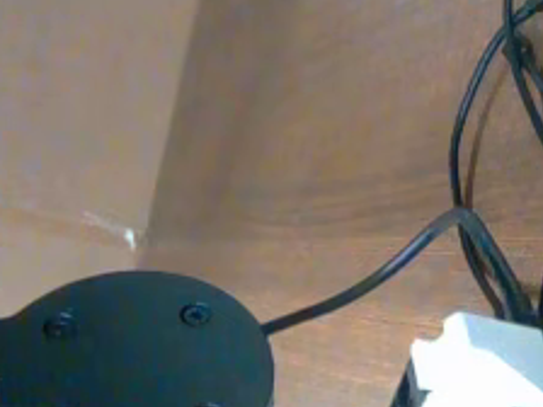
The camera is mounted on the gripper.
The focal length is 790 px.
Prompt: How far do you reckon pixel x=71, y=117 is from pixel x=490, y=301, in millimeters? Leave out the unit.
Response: 689

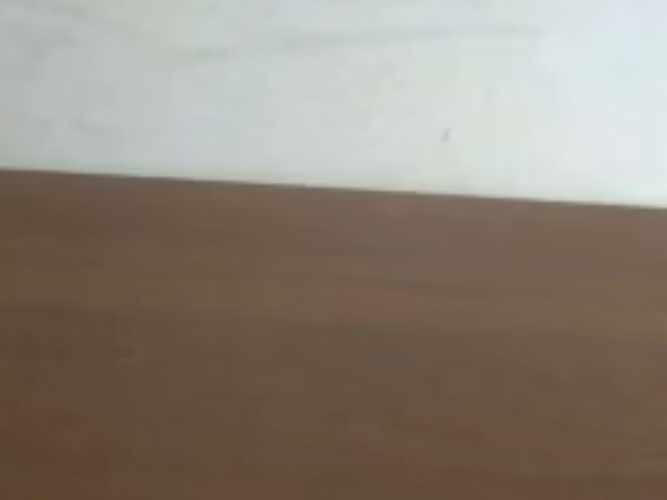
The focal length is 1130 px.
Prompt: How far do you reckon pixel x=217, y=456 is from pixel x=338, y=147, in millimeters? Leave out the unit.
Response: 262

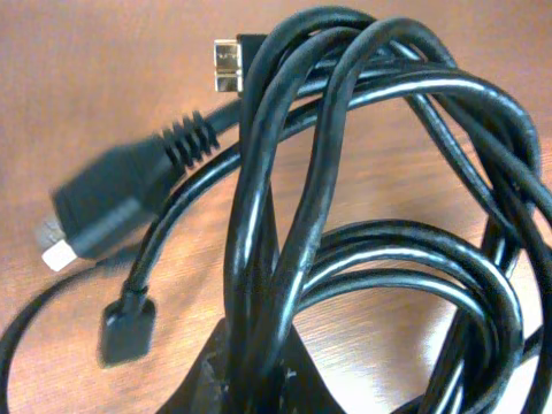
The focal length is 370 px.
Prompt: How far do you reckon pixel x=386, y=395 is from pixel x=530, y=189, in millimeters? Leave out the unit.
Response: 202

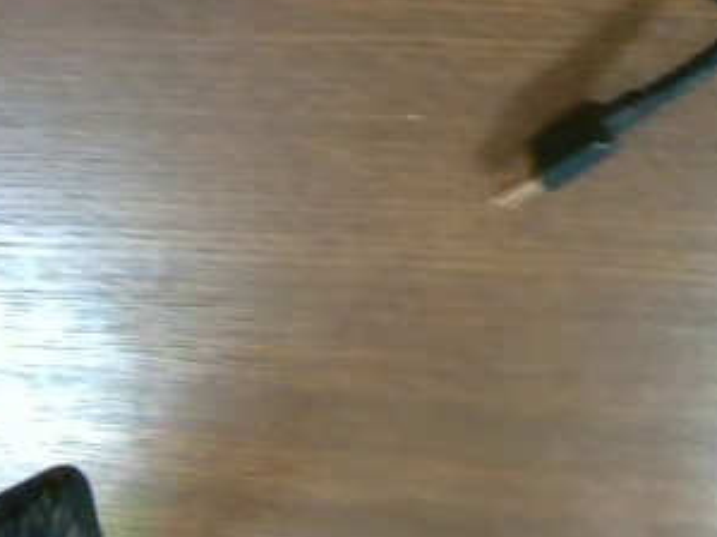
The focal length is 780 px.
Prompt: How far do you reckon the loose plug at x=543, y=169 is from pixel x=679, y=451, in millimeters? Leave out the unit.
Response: 91

